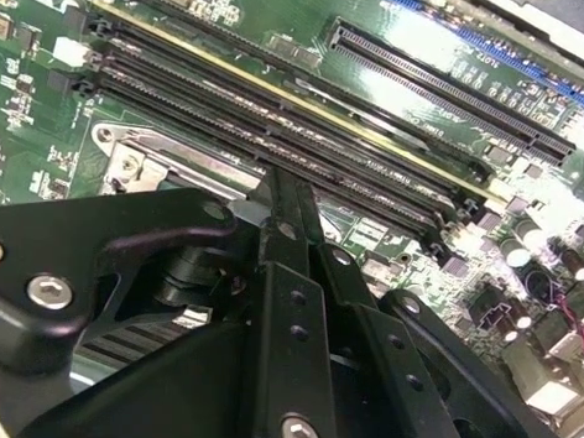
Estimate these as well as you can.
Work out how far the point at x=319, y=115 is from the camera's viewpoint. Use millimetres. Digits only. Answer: 171
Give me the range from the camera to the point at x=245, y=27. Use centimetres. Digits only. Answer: 16.1
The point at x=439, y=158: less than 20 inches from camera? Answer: yes
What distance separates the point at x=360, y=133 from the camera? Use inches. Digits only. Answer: 6.8
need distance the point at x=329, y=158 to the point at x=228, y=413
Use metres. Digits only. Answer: 0.122
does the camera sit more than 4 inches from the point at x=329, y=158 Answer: yes
